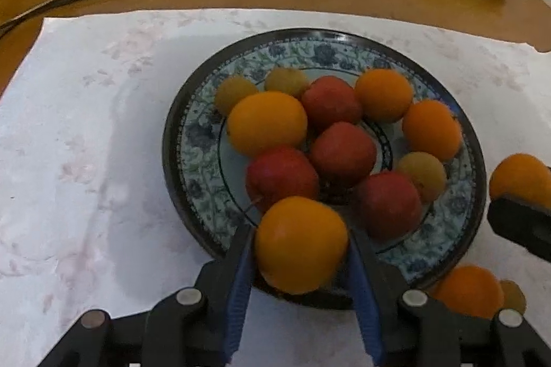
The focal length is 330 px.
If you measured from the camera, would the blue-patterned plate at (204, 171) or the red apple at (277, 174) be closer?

red apple

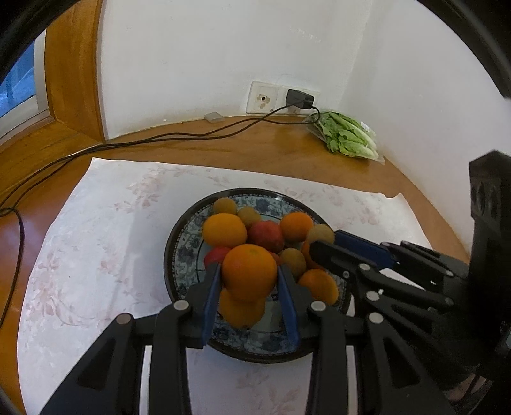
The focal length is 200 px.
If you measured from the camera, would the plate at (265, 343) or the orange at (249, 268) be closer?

orange

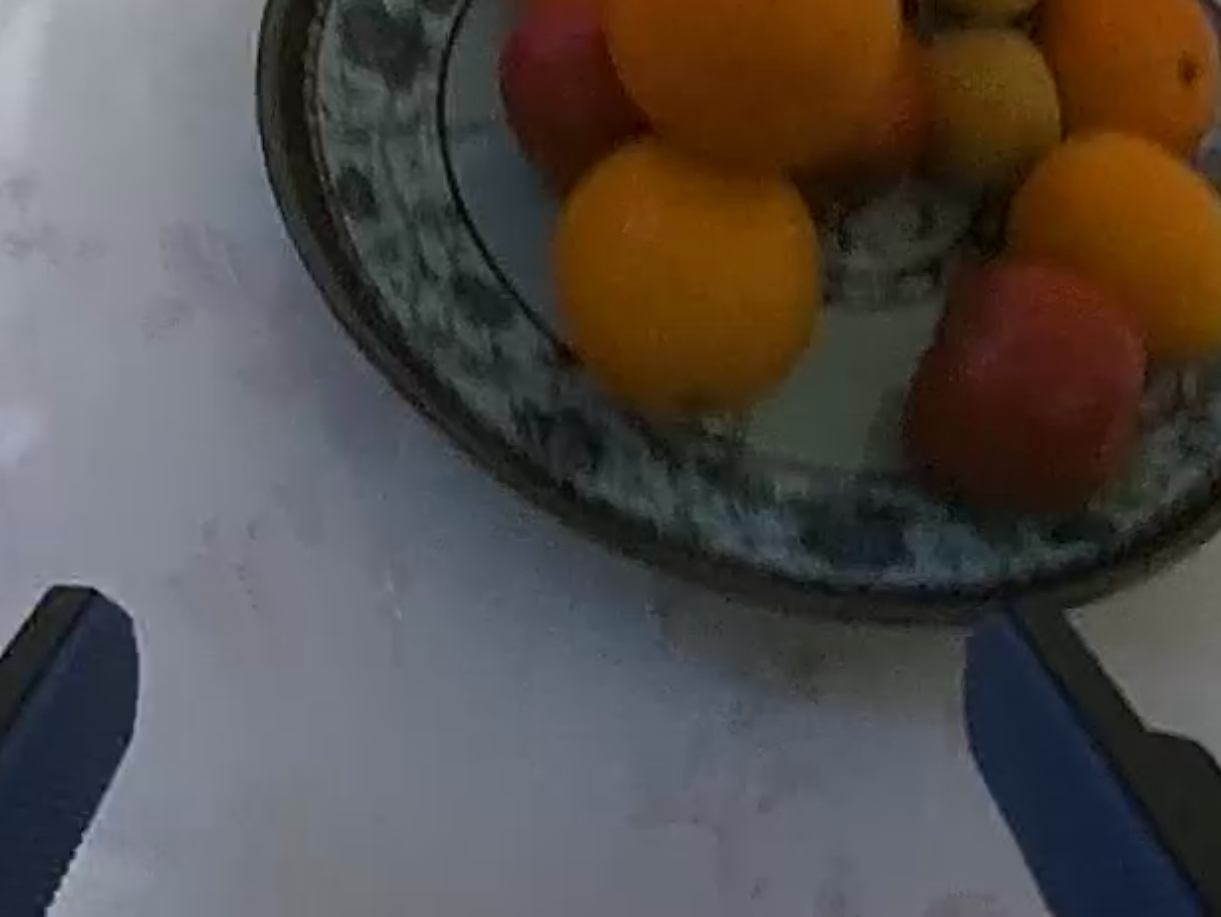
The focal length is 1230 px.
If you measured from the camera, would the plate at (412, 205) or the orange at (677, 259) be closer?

orange

